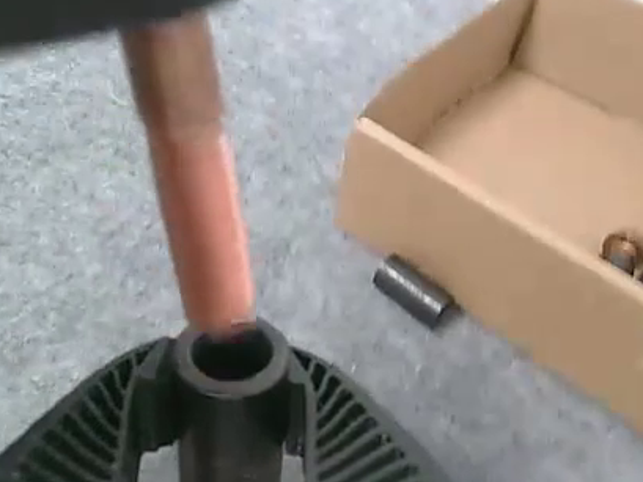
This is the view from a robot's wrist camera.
How long would a straight line from the point at (101, 65) to the black sleeve near (227, 467) be?
(1) 16.7 cm
(2) 34.3 cm
(2)

Could you estimate how far the black sleeve near (227, 467) is from the camera?
(1) 11.9 cm
(2) 26.0 cm
(3) 5.4 cm
(4) 2.5 cm
(1)

Can you measure the point at (142, 478) to the point at (505, 29)?
(1) 7.8 cm
(2) 4.0 cm
(3) 30.9 cm
(4) 15.6 cm
(3)

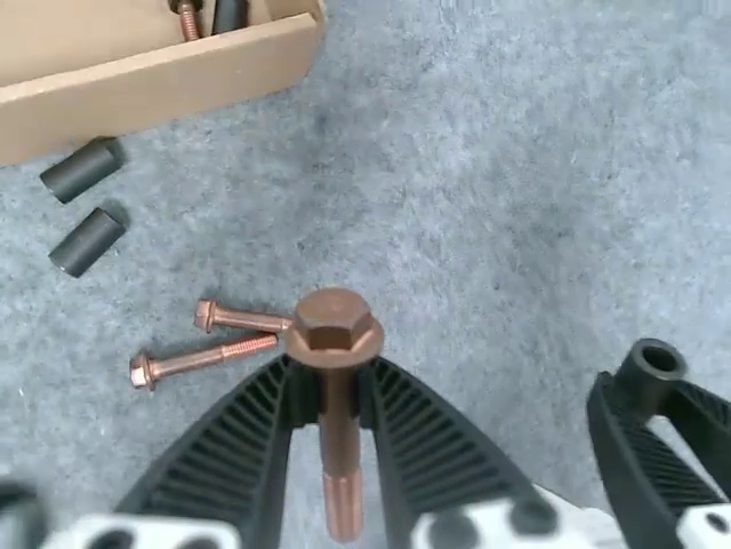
How long would a straight line from the carpet near (514, 172) to the point at (364, 384) be?
(1) 13.1 cm
(2) 25.4 cm
(2)

Could you estimate how far the box near (160, 80) is from the camera?
(1) 9.1 cm
(2) 37.2 cm
(3) 23.3 cm
(4) 14.6 cm
(3)

Can you measure the bolt near (332, 332) to the box near (160, 80)?
(1) 10.5 cm
(2) 17.7 cm
(2)

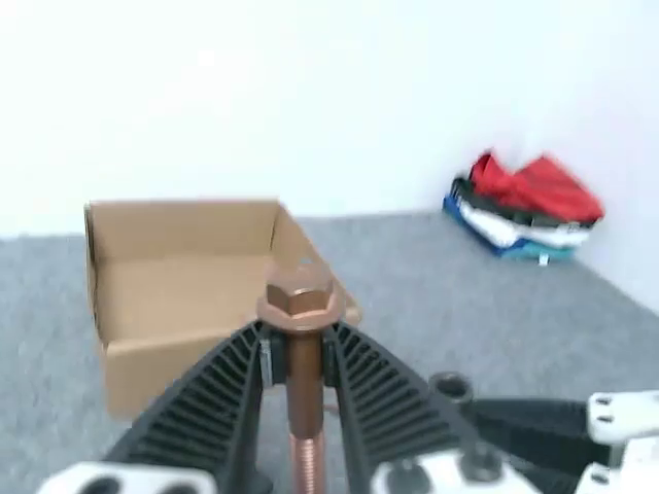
How long would a straight line from the point at (504, 230) to the bolt near (302, 356) be?
(1) 90.7 cm
(2) 60.7 cm
(3) 40.6 cm
(2)

Could you estimate how far the bolt near (302, 356) is from the camera?
(1) 12.2 cm
(2) 6.5 cm
(3) 22.6 cm
(1)

Can you measure the point at (222, 85) to the point at (609, 260)?
(1) 90.6 cm
(2) 40.0 cm
(3) 60.2 cm
(4) 136.3 cm
(3)

